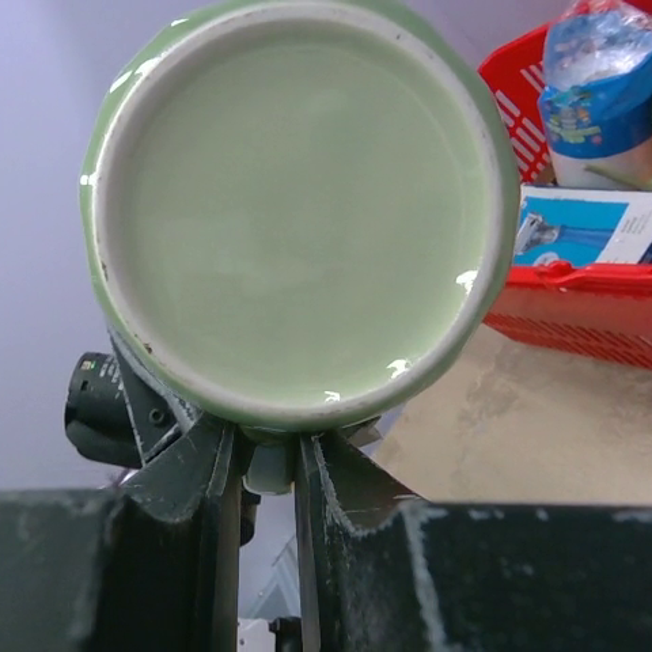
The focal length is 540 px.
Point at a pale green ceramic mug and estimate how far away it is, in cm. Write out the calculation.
Location: (299, 179)
Edges: (83, 215), (516, 215)
Apparent span = 516 − 83 = 433 px
True span ≈ 7.6 cm
Distance from the camera = focal length × true span ÷ apparent span = 540 × 7.6 ÷ 433 = 9.5 cm
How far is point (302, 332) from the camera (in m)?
0.098
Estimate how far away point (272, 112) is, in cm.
9.2
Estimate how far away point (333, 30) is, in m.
0.088
